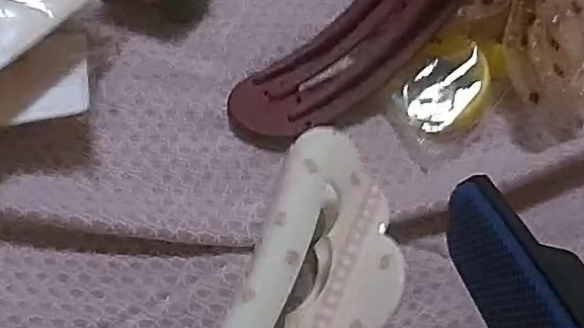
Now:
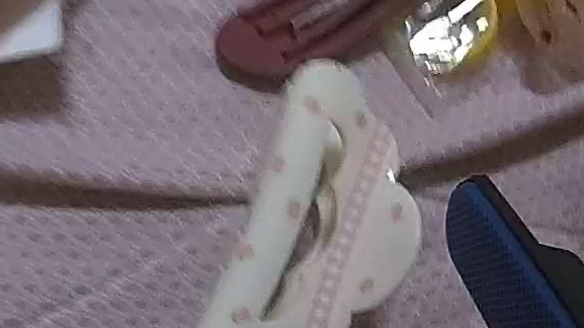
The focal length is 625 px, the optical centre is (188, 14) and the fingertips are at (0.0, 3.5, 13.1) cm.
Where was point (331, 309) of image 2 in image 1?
out of view
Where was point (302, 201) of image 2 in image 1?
[300, 251]
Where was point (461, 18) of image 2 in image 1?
[455, 82]
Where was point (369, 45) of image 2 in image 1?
[370, 108]
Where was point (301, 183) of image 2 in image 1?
[299, 235]
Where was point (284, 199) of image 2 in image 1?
[284, 249]
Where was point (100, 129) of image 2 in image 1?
[123, 183]
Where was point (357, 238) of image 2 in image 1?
[349, 283]
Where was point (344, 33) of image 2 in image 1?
[346, 97]
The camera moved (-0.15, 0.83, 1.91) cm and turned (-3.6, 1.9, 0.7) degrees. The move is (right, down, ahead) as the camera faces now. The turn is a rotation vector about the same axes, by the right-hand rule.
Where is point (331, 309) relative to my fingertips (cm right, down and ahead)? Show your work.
In image 1: out of view, so can't triangulate
Estimated depth ~ 12.5 cm
Right of the camera ~ 3.2 cm
Down from the camera ~ 6.5 cm
Offset = (right, down, depth) - fingertips = (3.2, 6.5, 12.5) - (0.0, 3.5, 13.1) = (3.2, 3.0, -0.6) cm
Between the fingers? no
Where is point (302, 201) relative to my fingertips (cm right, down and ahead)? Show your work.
In image 1: (300, 251)
Lens distortion: too large to triangulate
Estimated depth ~ 13.3 cm
Right of the camera ~ 2.5 cm
Down from the camera ~ 4.2 cm
Offset = (right, down, depth) - fingertips = (2.5, 4.2, 13.3) - (0.0, 3.5, 13.1) = (2.5, 0.7, 0.2) cm
Between the fingers? maybe
